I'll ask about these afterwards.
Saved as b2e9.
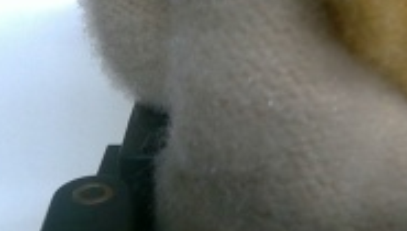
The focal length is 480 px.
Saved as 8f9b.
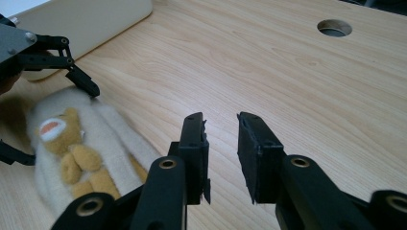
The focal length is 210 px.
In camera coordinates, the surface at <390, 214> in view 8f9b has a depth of 5.2 centimetres.
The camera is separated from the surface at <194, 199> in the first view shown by 6.8 centimetres.
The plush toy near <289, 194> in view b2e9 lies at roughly 6.2 centimetres from the camera.
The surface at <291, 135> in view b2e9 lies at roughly 6.1 centimetres from the camera.
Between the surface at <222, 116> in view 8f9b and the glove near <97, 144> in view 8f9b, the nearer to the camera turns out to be the glove near <97, 144> in view 8f9b.
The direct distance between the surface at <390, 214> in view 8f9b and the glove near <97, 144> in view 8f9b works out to 20.4 centimetres.
